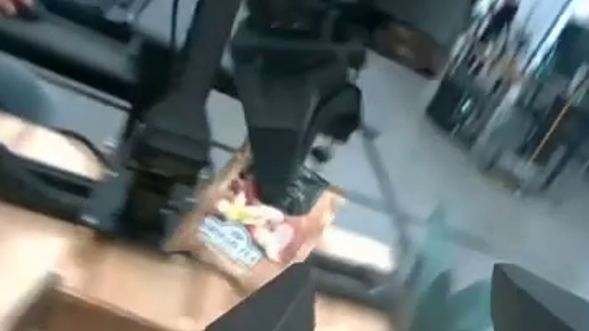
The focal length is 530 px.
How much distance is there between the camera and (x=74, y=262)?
1.954 ft

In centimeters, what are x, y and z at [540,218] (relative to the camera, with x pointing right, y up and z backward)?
(218.9, -47.2, -447.3)

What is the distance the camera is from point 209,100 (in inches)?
25.28

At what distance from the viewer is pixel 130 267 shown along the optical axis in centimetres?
62.4

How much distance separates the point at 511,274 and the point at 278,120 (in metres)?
0.178

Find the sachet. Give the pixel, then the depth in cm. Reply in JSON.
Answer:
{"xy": [258, 231], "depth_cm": 25.3}

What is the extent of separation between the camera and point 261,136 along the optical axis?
260 mm

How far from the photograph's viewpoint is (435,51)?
0.276 m

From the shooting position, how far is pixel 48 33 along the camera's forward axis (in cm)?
90.1

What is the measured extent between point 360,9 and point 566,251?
441.5 cm

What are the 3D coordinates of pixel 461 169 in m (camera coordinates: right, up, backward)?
(1.510, -0.038, -4.641)

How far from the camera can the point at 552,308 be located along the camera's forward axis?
7.7cm

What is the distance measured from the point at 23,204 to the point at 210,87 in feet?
0.818

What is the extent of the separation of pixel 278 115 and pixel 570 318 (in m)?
0.198

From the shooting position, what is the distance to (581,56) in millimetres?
4651

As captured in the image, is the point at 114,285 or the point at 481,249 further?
the point at 481,249

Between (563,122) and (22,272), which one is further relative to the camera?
(563,122)
